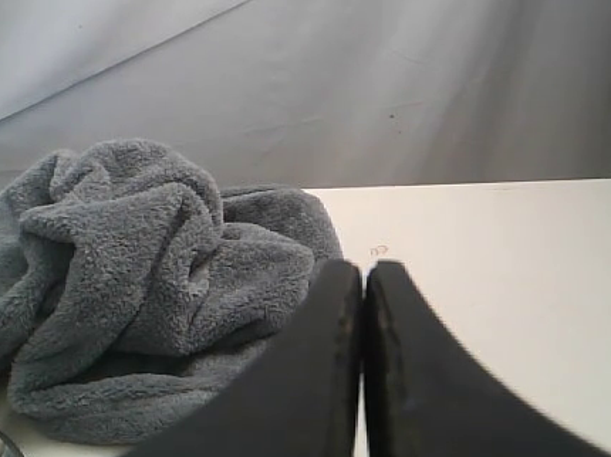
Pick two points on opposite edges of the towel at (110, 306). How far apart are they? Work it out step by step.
True size ≈ 19.3 cm
Edges: (77, 442), (151, 141)
Apparent size = √((151 − 77)² + (442 − 141)²) = 310 px
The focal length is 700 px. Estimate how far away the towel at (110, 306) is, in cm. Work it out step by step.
Depth = focal length × true size / apparent size = 700 × 19.3 / 310 = 43.6 cm
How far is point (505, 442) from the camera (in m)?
0.064
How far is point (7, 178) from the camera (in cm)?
124.8
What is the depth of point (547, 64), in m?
1.268
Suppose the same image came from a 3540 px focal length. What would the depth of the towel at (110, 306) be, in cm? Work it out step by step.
Depth = focal length × true size / apparent size = 3540 × 19.3 / 310 = 220.4 cm
